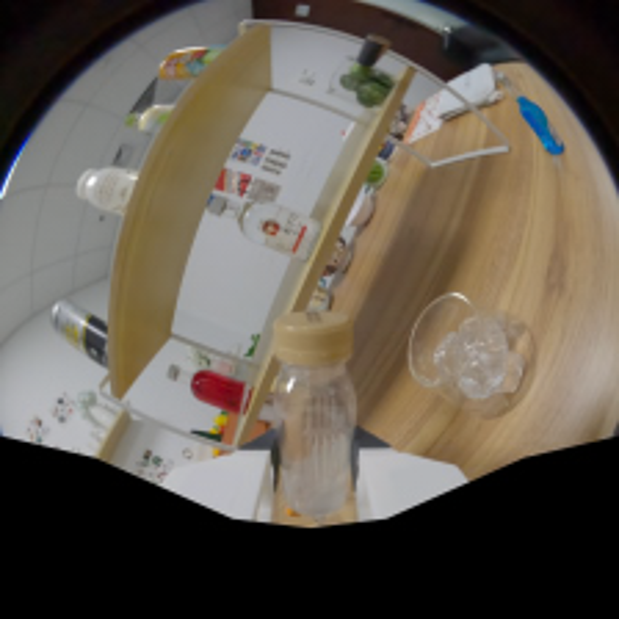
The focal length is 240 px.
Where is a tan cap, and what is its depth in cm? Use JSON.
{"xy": [310, 335], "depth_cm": 8.7}
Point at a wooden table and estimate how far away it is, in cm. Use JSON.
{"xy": [471, 222], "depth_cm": 22.6}
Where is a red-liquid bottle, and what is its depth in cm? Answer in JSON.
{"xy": [219, 391], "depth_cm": 23.6}
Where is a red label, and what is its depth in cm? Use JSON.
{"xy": [269, 222], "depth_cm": 18.3}
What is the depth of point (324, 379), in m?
0.094
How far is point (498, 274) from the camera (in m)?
0.174
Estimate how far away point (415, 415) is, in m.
0.220
